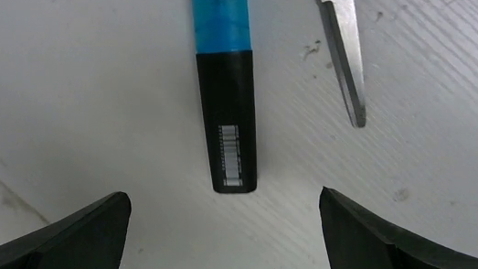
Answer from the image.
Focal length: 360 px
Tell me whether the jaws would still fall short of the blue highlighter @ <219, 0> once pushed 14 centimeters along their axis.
No
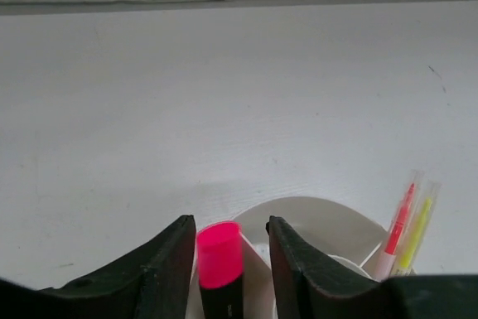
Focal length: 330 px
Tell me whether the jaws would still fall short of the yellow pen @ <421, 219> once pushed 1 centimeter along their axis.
Yes
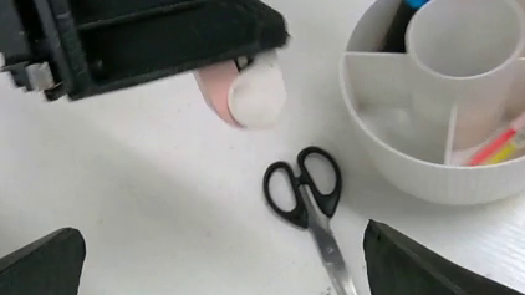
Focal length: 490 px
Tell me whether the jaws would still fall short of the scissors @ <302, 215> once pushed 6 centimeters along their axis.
Yes
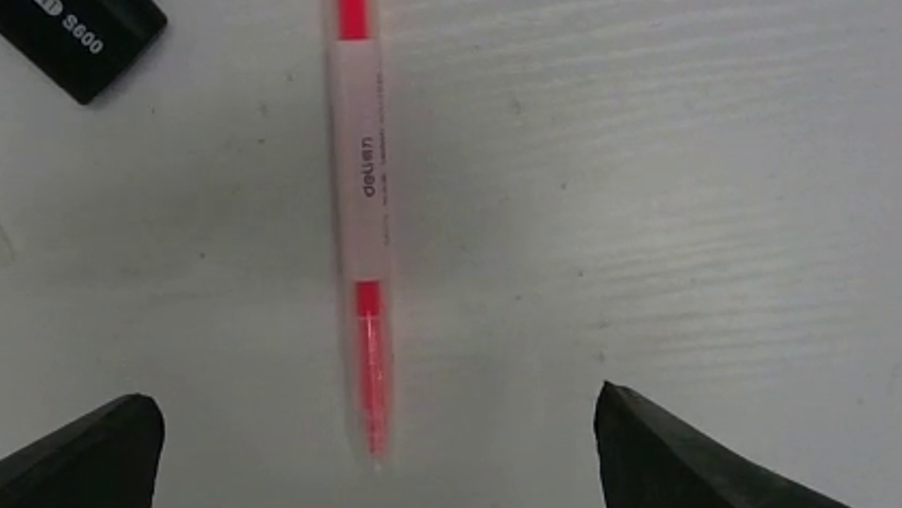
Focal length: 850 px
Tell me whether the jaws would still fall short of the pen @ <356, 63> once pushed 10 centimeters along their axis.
No
